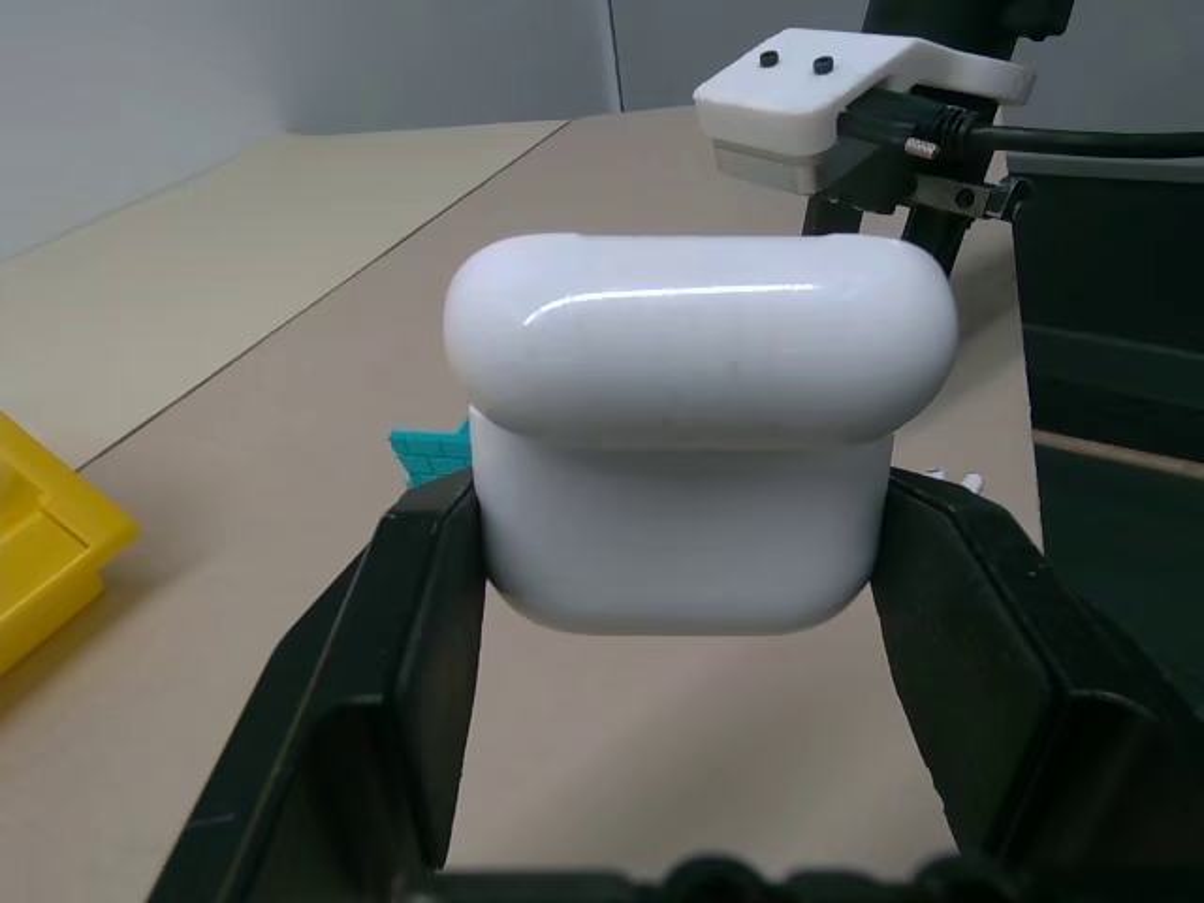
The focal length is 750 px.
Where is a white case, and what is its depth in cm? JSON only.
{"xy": [697, 433], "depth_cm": 7.1}
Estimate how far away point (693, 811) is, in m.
0.161
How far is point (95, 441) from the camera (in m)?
0.346
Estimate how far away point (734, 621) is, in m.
0.089
